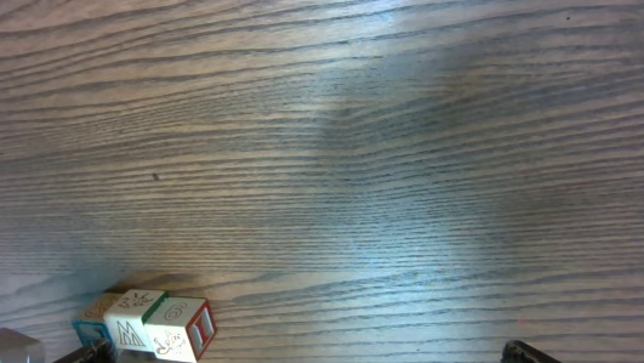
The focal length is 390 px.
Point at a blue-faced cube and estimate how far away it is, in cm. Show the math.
Position in the image: (132, 308)
Edge pixels: (123, 349), (139, 290)
Span in pixels = sqrt((139 - 123)^2 + (349 - 290)^2) = 61 px
Actual span: about 4.0 cm
Distance from the camera = focal length * actual span / span in pixels = 390 * 4.0 / 61 = 25.6 cm
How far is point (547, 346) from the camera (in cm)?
21.3
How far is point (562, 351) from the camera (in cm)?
21.2
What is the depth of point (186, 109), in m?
0.206
